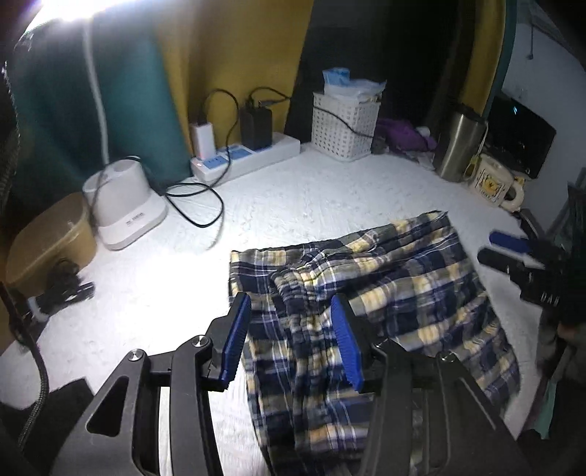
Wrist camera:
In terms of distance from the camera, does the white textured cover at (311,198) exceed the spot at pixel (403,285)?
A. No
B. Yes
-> B. Yes
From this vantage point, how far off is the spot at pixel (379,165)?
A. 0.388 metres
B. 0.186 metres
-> A. 0.388 metres
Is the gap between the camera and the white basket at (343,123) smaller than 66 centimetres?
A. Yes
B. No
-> A. Yes
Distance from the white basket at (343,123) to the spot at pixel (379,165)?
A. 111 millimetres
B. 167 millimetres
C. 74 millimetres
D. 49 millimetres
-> A. 111 millimetres
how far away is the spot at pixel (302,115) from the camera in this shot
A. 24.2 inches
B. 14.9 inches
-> B. 14.9 inches
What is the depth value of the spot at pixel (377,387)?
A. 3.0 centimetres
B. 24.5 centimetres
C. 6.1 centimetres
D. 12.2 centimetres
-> C. 6.1 centimetres
